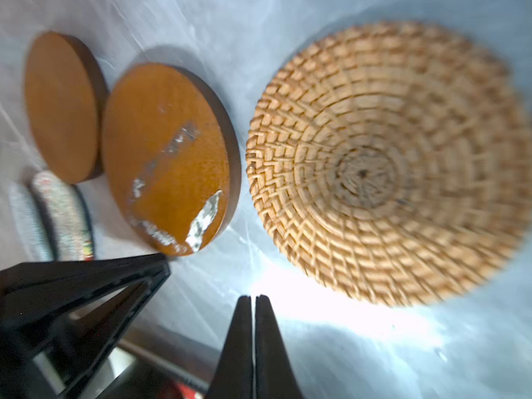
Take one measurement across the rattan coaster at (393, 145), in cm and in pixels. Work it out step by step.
True size: about 10.2 cm
Edge pixels: (374, 24), (412, 304)
Apparent size = sqrt((412 - 374)^2 + (304 - 24)^2) = 283 px
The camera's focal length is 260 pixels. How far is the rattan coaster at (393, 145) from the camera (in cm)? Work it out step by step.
Distance from the camera = focal length * true size / apparent size = 260 * 10.2 / 283 = 9.4 cm
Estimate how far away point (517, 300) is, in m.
0.09
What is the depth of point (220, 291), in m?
0.17
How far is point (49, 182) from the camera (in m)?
0.24
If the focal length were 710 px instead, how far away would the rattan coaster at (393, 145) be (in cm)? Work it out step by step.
Distance from the camera = focal length * true size / apparent size = 710 * 10.2 / 283 = 25.6 cm
